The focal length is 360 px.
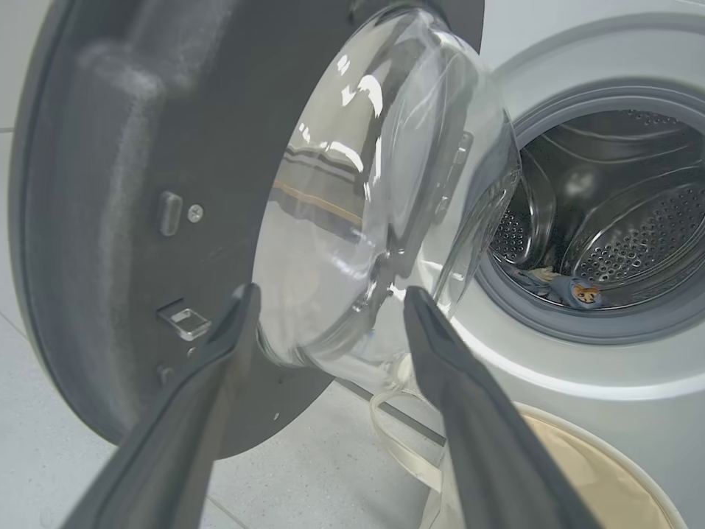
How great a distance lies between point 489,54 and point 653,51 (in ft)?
0.558

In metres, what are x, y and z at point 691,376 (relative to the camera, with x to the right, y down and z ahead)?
(0.449, 0.149, 0.473)

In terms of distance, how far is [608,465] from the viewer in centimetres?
52.4

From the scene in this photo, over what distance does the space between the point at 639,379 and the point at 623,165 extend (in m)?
0.411

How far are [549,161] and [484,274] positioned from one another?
0.367 meters

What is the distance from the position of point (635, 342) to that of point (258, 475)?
60.4 centimetres

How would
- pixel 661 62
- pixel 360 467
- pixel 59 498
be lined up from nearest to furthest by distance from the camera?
pixel 661 62, pixel 59 498, pixel 360 467

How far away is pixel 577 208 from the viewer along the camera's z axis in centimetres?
76.5

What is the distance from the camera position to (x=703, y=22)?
34.0cm

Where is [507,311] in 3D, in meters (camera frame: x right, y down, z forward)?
(0.241, 0.073, 0.566)

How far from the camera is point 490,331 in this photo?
0.594 meters

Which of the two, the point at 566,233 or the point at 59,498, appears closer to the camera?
the point at 59,498

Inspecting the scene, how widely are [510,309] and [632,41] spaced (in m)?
0.368

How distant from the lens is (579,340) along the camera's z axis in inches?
20.90

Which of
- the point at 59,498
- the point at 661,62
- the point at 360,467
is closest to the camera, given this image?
the point at 661,62

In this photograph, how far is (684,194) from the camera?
65.9 centimetres

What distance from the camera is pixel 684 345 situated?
46.9 centimetres

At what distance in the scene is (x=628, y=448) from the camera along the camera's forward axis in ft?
1.748

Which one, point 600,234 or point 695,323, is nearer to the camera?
point 695,323

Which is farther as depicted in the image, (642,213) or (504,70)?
(642,213)

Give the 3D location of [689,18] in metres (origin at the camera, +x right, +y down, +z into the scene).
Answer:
(0.342, -0.249, 0.344)

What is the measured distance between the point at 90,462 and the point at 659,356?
844 mm

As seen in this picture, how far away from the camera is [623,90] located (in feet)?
1.312
